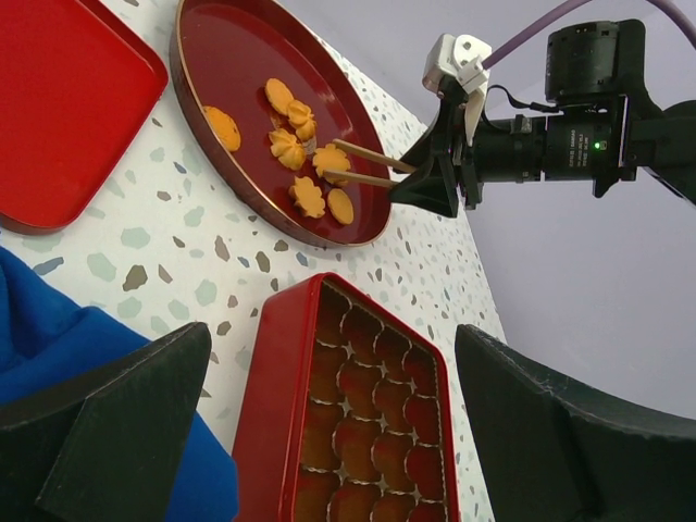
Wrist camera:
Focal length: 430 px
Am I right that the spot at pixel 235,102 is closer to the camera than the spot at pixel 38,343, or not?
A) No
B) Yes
A
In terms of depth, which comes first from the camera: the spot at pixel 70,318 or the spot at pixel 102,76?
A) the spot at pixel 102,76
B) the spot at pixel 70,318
B
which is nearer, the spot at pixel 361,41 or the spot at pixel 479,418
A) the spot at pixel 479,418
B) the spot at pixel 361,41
A
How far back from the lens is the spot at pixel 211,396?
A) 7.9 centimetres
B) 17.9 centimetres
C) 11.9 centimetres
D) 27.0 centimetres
D
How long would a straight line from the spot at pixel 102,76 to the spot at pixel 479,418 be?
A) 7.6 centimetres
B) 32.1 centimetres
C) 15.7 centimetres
B
